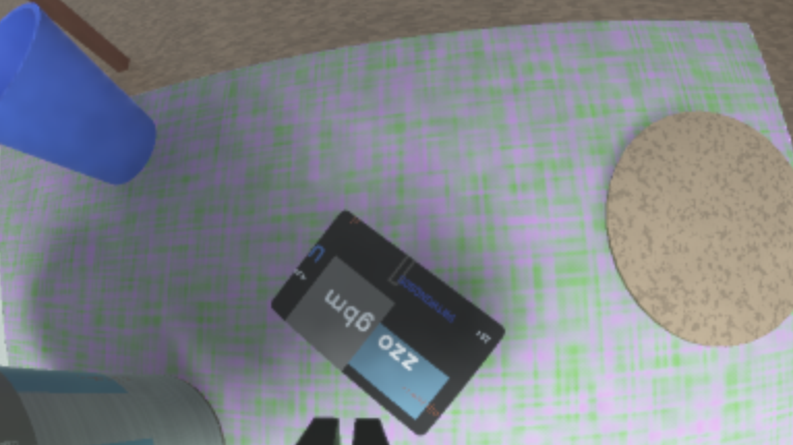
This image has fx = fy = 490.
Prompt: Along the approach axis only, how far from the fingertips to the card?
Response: 3.0 inches

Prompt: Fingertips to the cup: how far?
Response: 7.1 inches

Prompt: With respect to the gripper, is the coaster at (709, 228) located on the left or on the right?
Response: Right

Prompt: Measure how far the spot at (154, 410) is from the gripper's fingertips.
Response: 3.4 inches

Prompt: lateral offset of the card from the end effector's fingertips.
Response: Right by 0.4 inches

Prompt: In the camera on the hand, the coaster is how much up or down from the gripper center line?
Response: Up by 1.7 inches

